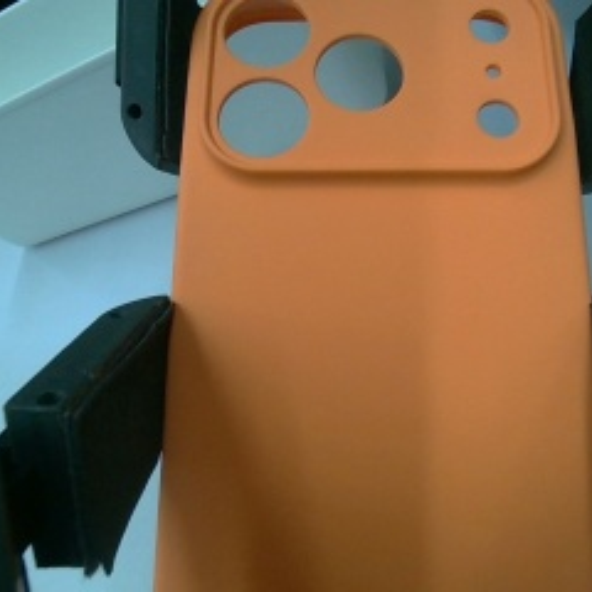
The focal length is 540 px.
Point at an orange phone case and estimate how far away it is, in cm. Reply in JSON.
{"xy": [388, 460], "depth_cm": 8.0}
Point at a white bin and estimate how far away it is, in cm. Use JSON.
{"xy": [35, 168], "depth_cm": 28.3}
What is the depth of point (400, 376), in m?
0.083
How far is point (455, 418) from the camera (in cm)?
8.1
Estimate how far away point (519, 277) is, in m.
0.086
